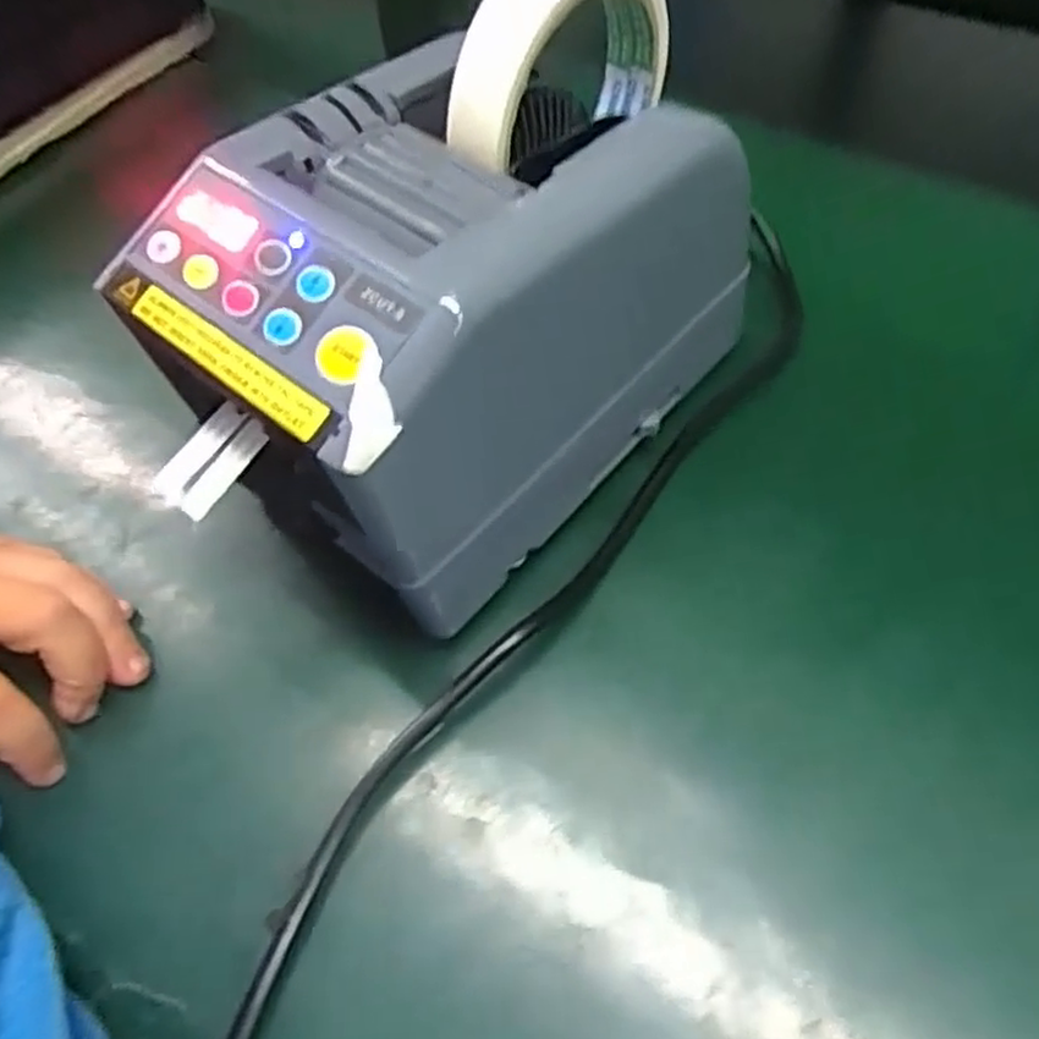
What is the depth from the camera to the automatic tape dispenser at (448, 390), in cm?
29.9
